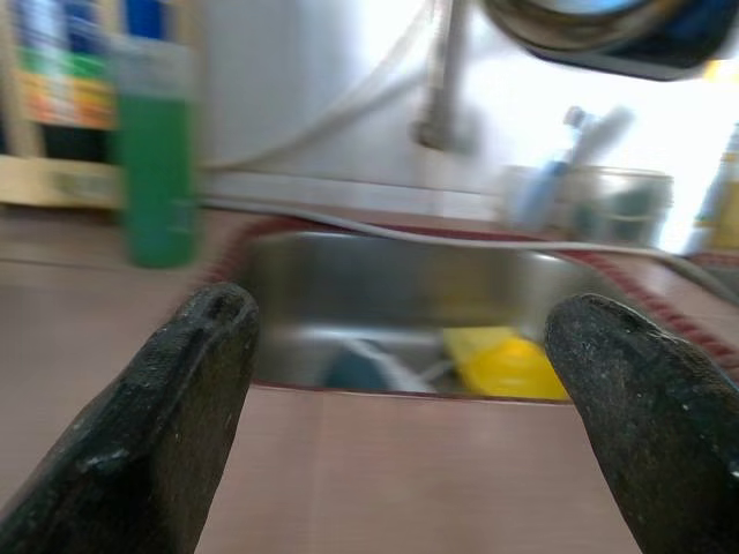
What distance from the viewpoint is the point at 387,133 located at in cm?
59.5

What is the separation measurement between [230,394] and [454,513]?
0.142m

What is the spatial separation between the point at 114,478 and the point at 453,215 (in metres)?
0.611

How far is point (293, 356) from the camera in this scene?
0.545m

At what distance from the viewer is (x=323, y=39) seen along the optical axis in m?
0.552

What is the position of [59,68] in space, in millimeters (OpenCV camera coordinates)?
(-267, -176, 393)

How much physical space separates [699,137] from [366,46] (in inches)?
15.77

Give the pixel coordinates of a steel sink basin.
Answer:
[381,296]

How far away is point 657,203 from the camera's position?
0.536 metres

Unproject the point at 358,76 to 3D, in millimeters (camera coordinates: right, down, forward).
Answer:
(-19, -243, 568)

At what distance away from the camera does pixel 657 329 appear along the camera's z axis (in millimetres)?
80

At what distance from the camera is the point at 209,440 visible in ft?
0.247

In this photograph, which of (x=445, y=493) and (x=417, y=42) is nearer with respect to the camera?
(x=445, y=493)

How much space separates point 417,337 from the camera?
1.947 ft

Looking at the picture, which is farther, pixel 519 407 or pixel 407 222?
pixel 407 222

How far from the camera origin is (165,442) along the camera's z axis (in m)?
0.060

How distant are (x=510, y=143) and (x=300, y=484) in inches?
20.87

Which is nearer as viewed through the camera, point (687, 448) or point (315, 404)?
point (687, 448)
